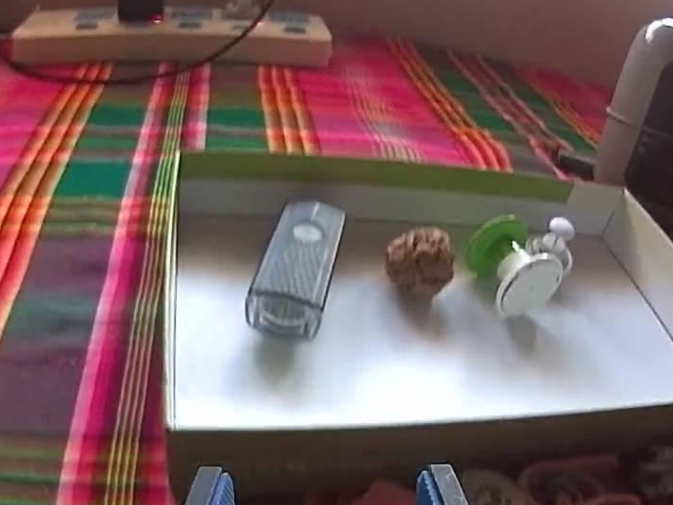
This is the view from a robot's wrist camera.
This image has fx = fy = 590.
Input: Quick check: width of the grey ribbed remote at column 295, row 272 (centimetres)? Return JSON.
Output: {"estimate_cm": 2.6}
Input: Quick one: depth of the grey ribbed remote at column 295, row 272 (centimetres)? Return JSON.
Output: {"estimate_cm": 20.9}
